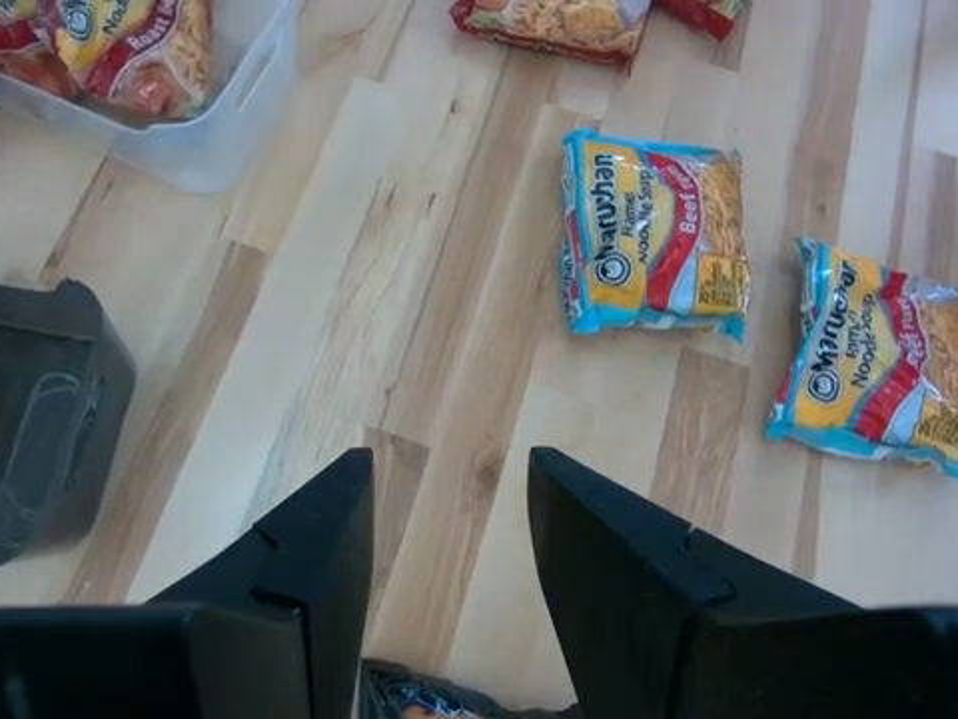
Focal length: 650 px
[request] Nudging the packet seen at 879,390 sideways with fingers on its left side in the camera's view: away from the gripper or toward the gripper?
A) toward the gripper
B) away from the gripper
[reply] B
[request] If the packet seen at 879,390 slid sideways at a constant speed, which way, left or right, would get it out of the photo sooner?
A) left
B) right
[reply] B
